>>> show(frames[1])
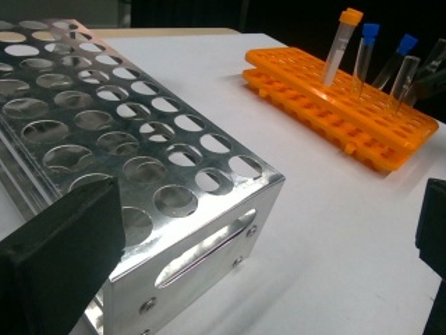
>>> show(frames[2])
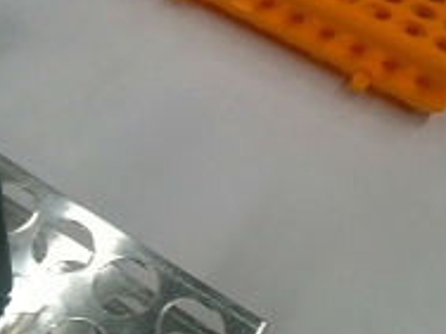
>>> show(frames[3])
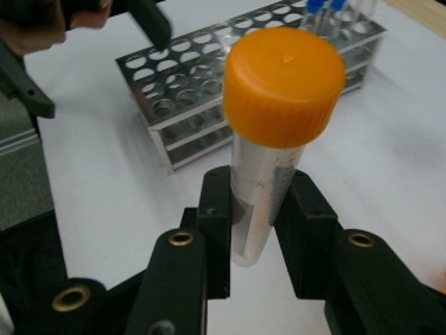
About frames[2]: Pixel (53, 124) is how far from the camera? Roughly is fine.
Looks like 0.28 meters.

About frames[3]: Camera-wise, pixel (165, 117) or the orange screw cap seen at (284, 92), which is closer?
The orange screw cap seen at (284, 92) is closest.

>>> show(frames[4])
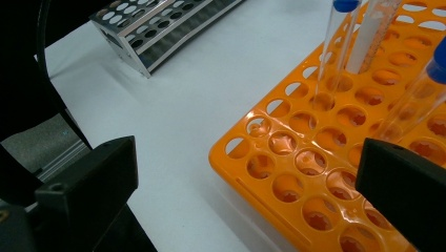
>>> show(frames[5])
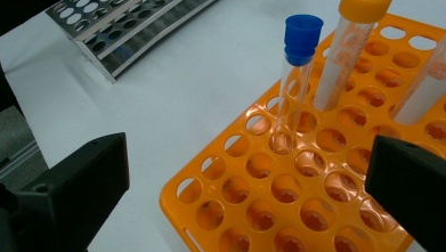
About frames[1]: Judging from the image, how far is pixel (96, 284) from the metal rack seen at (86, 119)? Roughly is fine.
~0.11 meters

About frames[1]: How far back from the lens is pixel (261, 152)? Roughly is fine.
0.31 meters or so.

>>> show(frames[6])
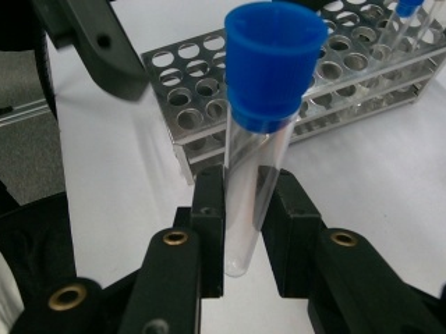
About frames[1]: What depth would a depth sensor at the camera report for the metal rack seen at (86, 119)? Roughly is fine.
Somewhere near 0.16 meters.

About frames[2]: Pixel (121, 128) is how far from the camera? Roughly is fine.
Its depth is about 0.28 meters.

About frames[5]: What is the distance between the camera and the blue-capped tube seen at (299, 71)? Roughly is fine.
Approximately 0.12 meters.

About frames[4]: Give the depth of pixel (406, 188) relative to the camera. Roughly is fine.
It's roughly 0.07 meters from the lens.

